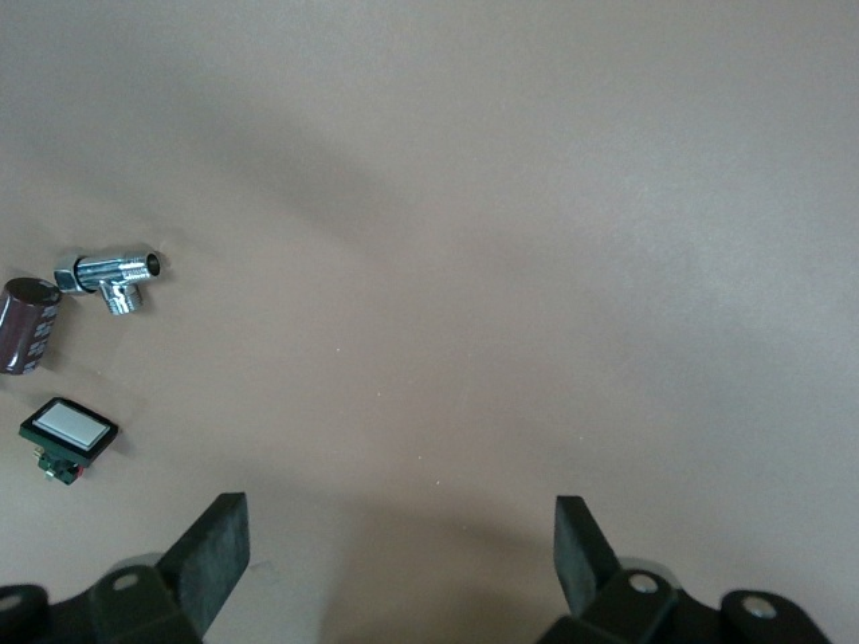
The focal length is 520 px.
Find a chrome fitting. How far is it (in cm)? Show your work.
Position in the image: (112, 277)
Edges: (59, 286), (146, 281)
Span in the image = √((146 - 59)² + (286 - 281)²) = 87 px
True span ≈ 5.1 cm
Depth = focal length × true span / span in the image = 520 × 5.1 / 87 = 30.5 cm
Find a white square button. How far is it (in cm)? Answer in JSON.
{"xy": [67, 434], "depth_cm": 35.9}
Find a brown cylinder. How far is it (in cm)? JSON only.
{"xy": [27, 326], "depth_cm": 32.9}
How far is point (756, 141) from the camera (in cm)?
29.0
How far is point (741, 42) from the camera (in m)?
0.27
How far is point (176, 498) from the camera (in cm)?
40.9
